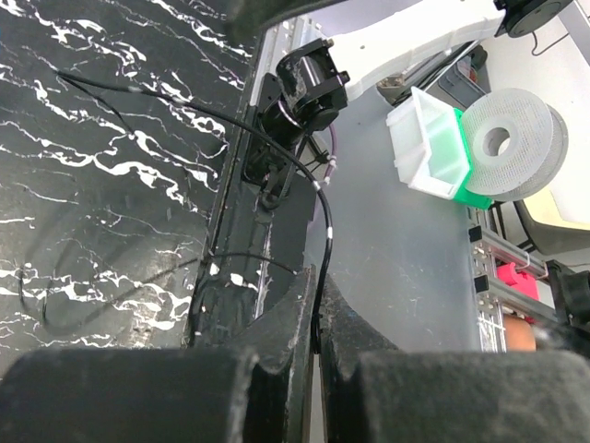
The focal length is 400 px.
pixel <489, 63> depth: 304.4 centimetres
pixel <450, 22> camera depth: 43.7 centimetres
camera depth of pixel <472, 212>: 82.3 centimetres
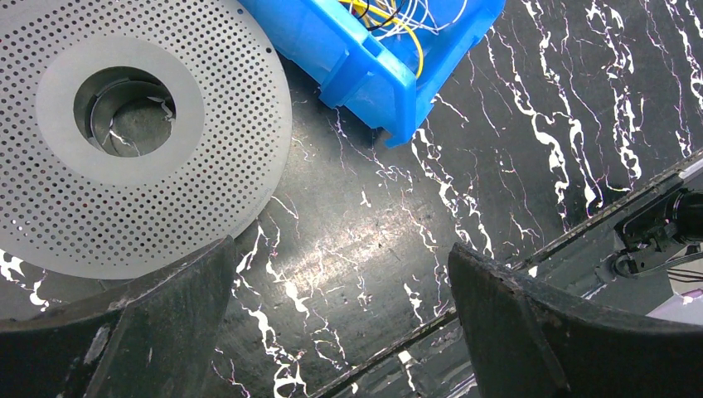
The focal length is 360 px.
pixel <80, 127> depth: 21.3 centimetres
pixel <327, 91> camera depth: 28.6 centimetres
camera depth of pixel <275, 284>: 30.0 centimetres
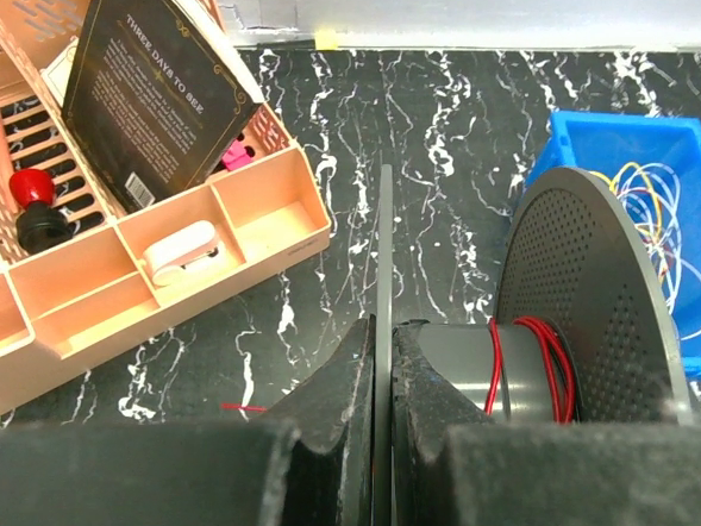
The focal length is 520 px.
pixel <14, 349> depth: 36.9 centimetres
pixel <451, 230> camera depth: 53.3 centimetres
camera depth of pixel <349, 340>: 13.0 centimetres
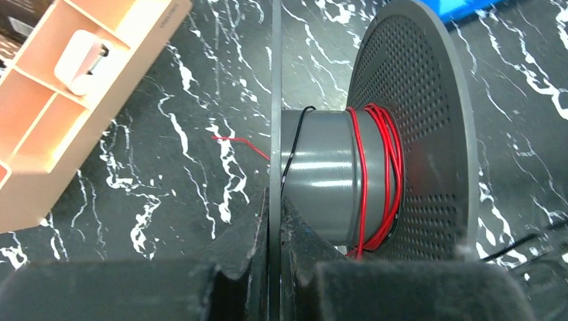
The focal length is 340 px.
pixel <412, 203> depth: 14.2 centimetres
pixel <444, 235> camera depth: 11.9 centimetres
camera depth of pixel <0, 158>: 30.7 centimetres
